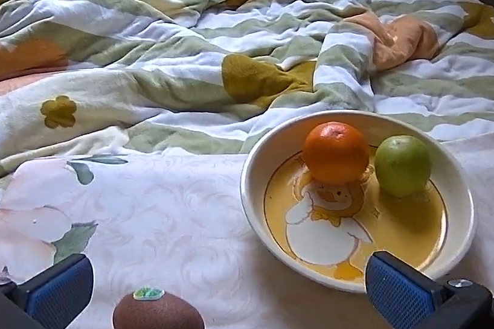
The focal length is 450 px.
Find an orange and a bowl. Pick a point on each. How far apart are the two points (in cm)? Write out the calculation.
Orange: at (334, 150), depth: about 36.6 cm
Bowl: at (323, 231), depth: about 35.3 cm
Gap in the image plane: about 6.6 cm
Depth gap = 36.6 - 35.3 = 1.3 cm
Total distance = sqrt(gap in the image plane^2 + depth gap^2) = sqrt(6.6^2 + 1.3^2) = 6.7 cm
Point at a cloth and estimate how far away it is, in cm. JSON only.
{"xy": [166, 223], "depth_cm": 37.0}
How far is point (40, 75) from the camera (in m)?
0.814
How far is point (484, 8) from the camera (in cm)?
108.0
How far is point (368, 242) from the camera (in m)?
0.343
